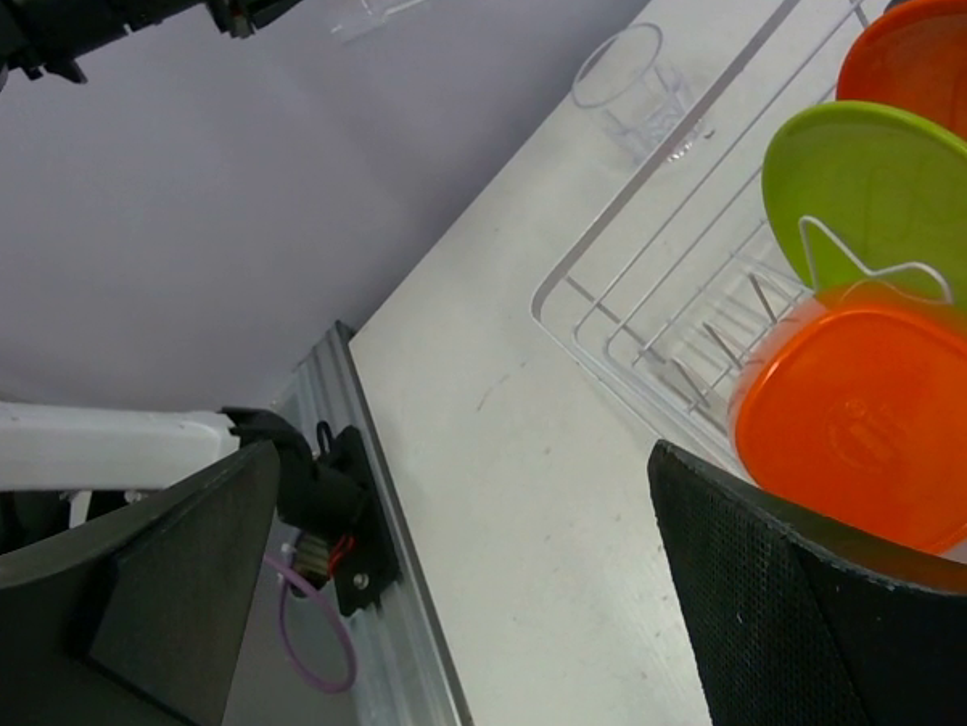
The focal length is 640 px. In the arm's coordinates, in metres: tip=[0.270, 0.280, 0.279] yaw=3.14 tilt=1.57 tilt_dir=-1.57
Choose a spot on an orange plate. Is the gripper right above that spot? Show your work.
Orange plate: at (850, 401)
Spot straight below the gripper: (833, 656)
Error right in the image: about 0.066 m
Error up in the image: about 0.051 m
Image right, in the arm's axes = (cos(yaw), sin(yaw)) = (cos(3.14), sin(3.14)) = (-1.000, 0.002)
Image up, in the arm's axes = (-sin(yaw), cos(yaw)) = (-0.002, -1.000)
Move = error right * image right + error up * image up = 0.066 * (-1.000, 0.002) + 0.051 * (-0.002, -1.000) = (-0.066, -0.051) m
Target = tip + move = (0.270, 0.280) + (-0.066, -0.051) = (0.204, 0.229) m
Length of the move = sqrt((-0.066)^2 + (-0.051)^2) = 0.083 m
Lined up (within 0.02 m)? 0.083 >= 0.02, so no
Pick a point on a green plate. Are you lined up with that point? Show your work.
Green plate: at (868, 168)
Spot straight below the gripper: (833, 656)
Error right in the image: about 0.112 m
Error up in the image: about 0.164 m
Image right, in the arm's axes = (cos(yaw), sin(yaw)) = (cos(3.14), sin(3.14)) = (-1.000, 0.002)
Image up, in the arm's axes = (-sin(yaw), cos(yaw)) = (-0.002, -1.000)
Move = error right * image right + error up * image up = 0.112 * (-1.000, 0.002) + 0.164 * (-0.002, -1.000) = (-0.112, -0.164) m
Target = tip + move = (0.270, 0.280) + (-0.112, -0.164) = (0.158, 0.116) m
Length of the move = sqrt((-0.112)^2 + (-0.164)^2) = 0.199 m
Lined up (within 0.02 m)? 0.199 >= 0.02, so no
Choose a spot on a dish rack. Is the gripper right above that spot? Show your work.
Dish rack: at (665, 297)
Spot straight below the gripper: (833, 656)
Error right in the image: about -0.028 m
Error up in the image: about 0.258 m
Image right, in the arm's axes = (cos(yaw), sin(yaw)) = (cos(3.14), sin(3.14)) = (-1.000, 0.002)
Image up, in the arm's axes = (-sin(yaw), cos(yaw)) = (-0.002, -1.000)
Move = error right * image right + error up * image up = -0.028 * (-1.000, 0.002) + 0.258 * (-0.002, -1.000) = (0.027, -0.258) m
Target = tip + move = (0.270, 0.280) + (0.027, -0.258) = (0.297, 0.022) m
Length of the move = sqrt(0.027^2 + (-0.258)^2) = 0.259 m
Lined up (within 0.02 m)? 0.259 >= 0.02, so no
